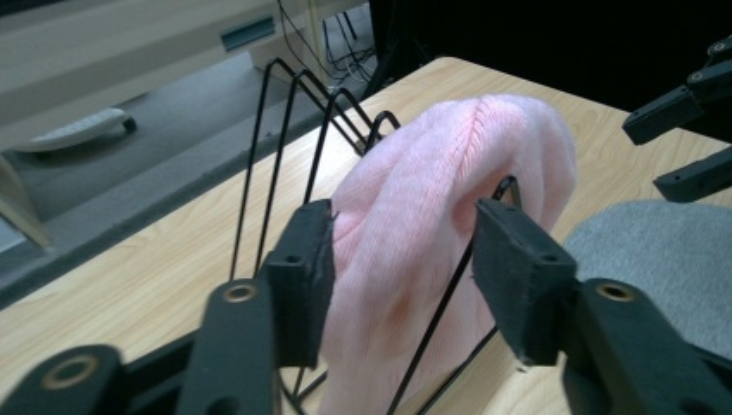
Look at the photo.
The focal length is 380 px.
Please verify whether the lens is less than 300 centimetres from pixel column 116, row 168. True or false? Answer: True
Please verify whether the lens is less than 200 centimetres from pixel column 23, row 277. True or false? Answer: True
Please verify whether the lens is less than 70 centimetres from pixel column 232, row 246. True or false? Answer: True
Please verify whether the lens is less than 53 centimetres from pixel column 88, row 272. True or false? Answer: True
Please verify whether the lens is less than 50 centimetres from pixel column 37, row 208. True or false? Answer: False
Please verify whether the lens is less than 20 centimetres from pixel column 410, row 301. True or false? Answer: True
